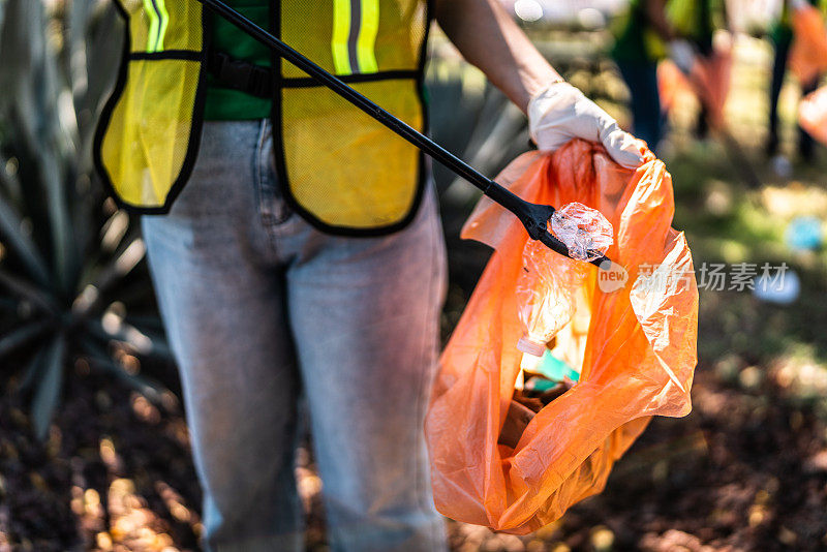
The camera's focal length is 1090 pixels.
Length of the straight line joining the clear plastic bottle in bag at 557,277 and the white glove at 578,122? Tell me briefly. Looks like 18 cm.
Determine the distance from the green plant leaf at 49,388 to the spot at 419,397. Tell me briefly. roughly 95 cm
Where along the depth axis is the green plant leaf at 49,388, counting from the camera? Tell me briefly. Estimated at 208 cm.
which is deeper the white glove at 578,122 or the spot at 489,152
Answer in a sentence. My answer is the spot at 489,152.
